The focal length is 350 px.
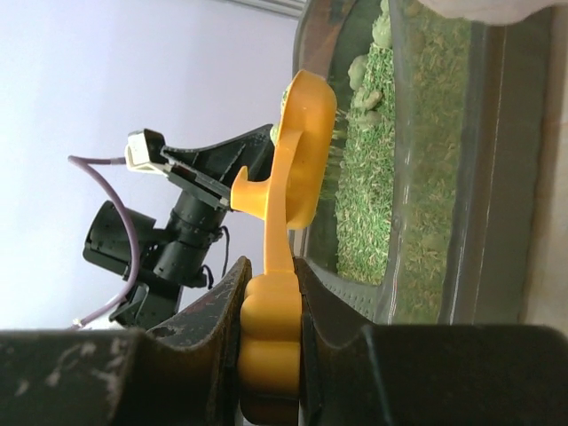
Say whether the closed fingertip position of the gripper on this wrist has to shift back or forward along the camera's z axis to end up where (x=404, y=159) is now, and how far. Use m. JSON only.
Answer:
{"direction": "forward", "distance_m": 0.025}

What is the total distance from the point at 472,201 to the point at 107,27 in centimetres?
87.5

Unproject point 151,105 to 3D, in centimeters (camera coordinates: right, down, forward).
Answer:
(-30.0, -25.1, 78.3)

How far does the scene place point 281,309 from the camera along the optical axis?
0.311 feet

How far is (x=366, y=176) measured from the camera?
1.113 ft

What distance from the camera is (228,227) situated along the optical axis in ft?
2.671

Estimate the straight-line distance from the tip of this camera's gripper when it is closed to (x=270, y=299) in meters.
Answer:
0.052

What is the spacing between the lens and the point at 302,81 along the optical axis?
0.201 m

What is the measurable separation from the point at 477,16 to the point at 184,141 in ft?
2.464

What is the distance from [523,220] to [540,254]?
23 millimetres

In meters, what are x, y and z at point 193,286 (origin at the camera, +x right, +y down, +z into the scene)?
(-0.106, 0.083, 0.409)

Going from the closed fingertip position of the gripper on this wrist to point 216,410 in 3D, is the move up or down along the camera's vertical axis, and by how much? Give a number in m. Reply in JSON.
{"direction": "down", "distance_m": 0.017}

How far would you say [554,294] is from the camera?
17.8 centimetres

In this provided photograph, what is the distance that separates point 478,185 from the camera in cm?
15.9

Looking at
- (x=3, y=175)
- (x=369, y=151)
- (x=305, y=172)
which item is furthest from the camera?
(x=3, y=175)

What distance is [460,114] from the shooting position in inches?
6.63

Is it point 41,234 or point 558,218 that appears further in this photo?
point 41,234

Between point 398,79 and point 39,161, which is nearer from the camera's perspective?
point 398,79

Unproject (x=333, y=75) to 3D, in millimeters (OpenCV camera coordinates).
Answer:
(59, -166, 411)

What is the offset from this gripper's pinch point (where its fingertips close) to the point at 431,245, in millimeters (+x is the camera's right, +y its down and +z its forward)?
(75, -6, 18)

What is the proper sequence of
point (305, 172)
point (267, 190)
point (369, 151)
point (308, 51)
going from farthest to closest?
point (308, 51) → point (369, 151) → point (305, 172) → point (267, 190)

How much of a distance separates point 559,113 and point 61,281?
0.865 m

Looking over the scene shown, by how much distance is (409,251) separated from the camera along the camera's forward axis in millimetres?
169

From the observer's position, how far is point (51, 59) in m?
0.740

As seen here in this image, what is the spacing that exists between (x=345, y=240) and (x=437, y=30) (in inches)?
9.61

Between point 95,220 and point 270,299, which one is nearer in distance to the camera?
point 270,299

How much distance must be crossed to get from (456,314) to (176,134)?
0.751 meters
